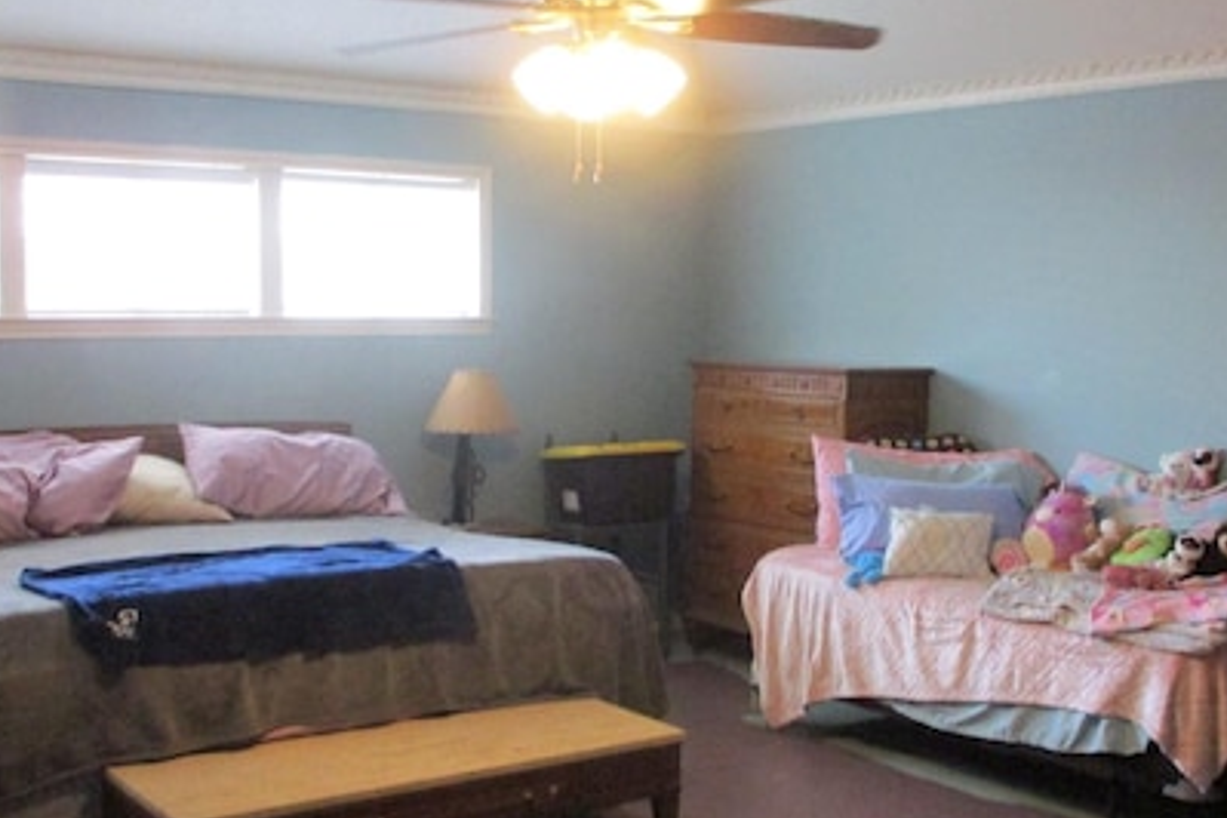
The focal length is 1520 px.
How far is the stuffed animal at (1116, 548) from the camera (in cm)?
478.1
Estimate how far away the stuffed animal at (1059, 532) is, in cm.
493.0
